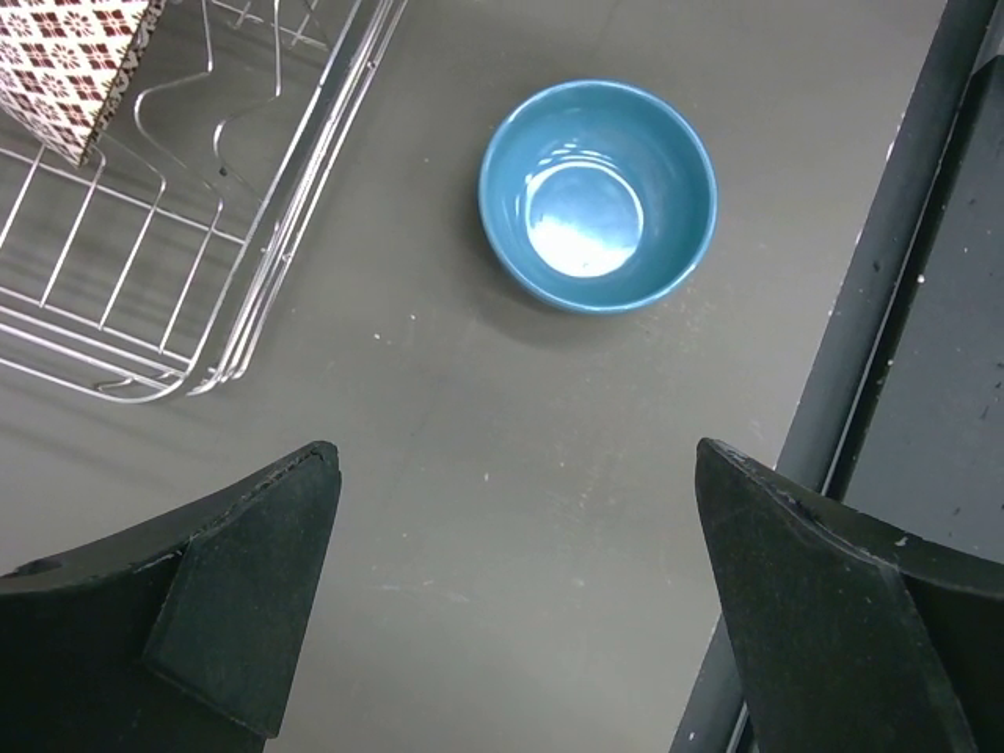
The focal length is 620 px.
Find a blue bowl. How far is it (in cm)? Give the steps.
Location: (598, 195)
Edges: (479, 196), (716, 196)
Size in the image = 716 - 479 = 237 px
True size ≈ 11.6 cm
Depth = focal length × true size / size in the image = 620 × 11.6 / 237 = 30.3 cm
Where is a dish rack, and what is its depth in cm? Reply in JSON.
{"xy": [145, 258], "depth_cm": 31.4}
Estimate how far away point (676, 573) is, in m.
0.32
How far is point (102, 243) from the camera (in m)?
0.31
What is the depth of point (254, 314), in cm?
30.6
